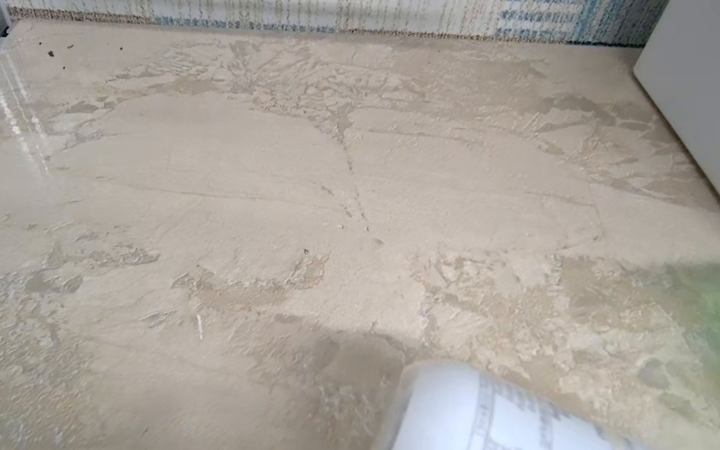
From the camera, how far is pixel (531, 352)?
213 mm
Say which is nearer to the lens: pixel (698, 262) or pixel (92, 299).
Pixel (92, 299)
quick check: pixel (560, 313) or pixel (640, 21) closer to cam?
Pixel (560, 313)
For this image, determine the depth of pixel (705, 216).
293 mm
